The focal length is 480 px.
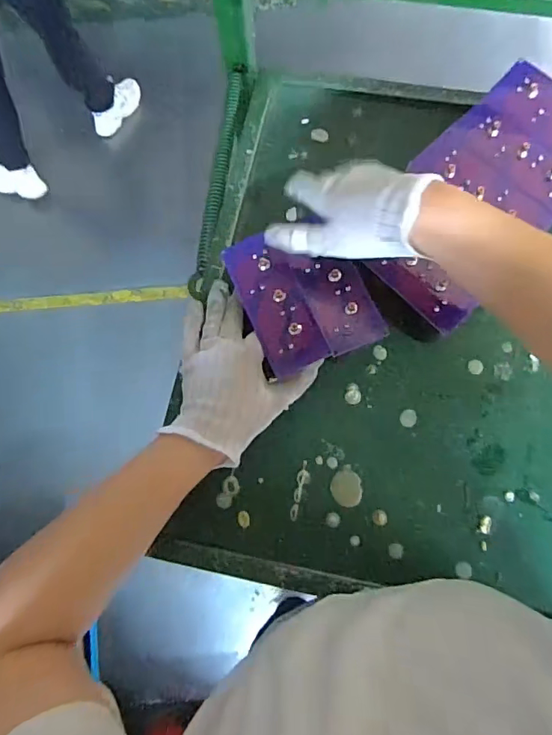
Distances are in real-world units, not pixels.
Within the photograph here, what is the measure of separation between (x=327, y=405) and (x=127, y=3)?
222.0cm

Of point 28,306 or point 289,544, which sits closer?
point 289,544

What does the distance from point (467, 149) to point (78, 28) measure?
1.764 metres

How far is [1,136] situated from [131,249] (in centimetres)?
72.1

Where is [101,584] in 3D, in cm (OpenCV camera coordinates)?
(-13.2, 16.4, 36.1)

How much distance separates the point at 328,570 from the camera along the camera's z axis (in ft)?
1.357

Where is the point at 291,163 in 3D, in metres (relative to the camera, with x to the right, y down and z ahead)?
(0.017, -0.226, 0.529)

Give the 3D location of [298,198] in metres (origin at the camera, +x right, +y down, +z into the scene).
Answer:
(0.020, -0.152, 0.430)

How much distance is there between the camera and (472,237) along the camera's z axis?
33.1 cm

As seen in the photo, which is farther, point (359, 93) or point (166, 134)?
point (166, 134)

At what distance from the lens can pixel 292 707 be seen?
0.861ft

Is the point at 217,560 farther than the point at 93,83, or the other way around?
the point at 93,83

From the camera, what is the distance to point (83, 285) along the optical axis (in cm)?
228.2

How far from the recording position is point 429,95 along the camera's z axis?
0.538 metres

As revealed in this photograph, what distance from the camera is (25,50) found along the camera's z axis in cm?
159.8

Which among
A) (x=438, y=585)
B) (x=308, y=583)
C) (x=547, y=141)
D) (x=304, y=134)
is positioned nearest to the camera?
(x=438, y=585)

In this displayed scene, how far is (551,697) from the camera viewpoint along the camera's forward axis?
0.228m

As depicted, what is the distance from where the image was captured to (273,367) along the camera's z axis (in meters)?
0.418

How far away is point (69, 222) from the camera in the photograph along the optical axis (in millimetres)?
2104

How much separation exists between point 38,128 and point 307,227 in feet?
5.955

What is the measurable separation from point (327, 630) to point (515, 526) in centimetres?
21.2

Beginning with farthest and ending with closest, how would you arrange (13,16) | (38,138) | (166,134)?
(166,134) > (38,138) > (13,16)

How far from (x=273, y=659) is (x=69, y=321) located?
149.5cm
